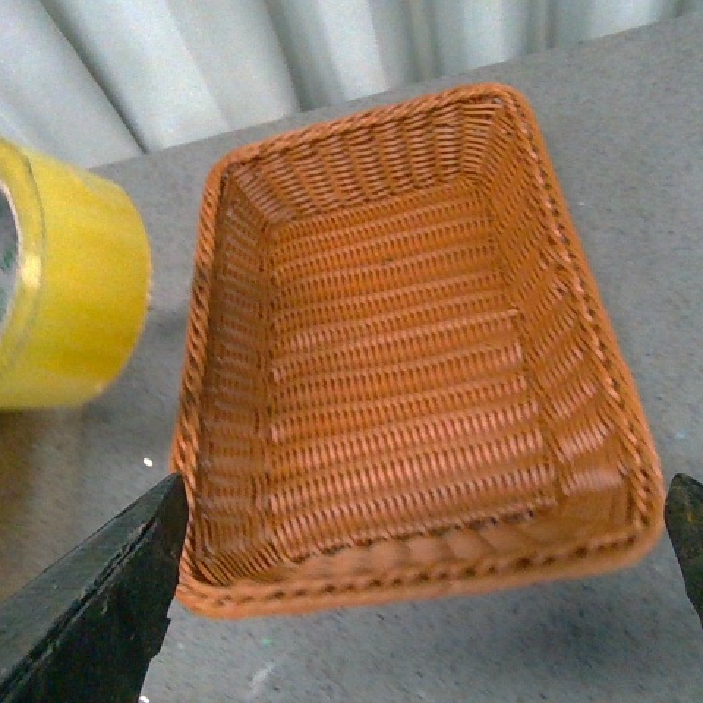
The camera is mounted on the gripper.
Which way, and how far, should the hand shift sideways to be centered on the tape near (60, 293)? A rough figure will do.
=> 12 cm left
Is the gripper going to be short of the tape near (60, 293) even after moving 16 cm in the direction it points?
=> No
